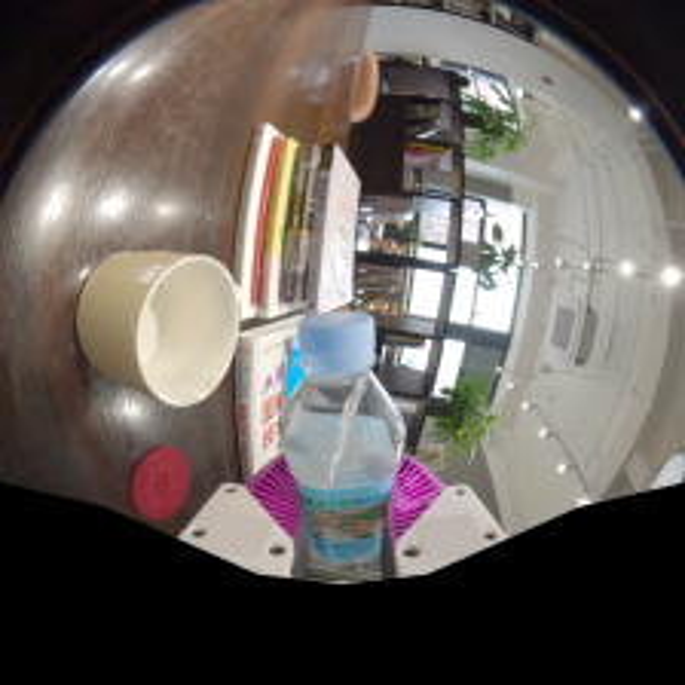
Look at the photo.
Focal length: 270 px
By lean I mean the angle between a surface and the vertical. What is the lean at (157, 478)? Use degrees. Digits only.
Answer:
89
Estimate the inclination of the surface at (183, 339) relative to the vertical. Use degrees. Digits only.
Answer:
5
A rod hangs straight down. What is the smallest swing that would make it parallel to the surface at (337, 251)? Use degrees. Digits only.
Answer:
88
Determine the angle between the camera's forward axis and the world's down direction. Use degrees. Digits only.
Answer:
78
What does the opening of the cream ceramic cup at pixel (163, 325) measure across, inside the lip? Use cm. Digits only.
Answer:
7.6
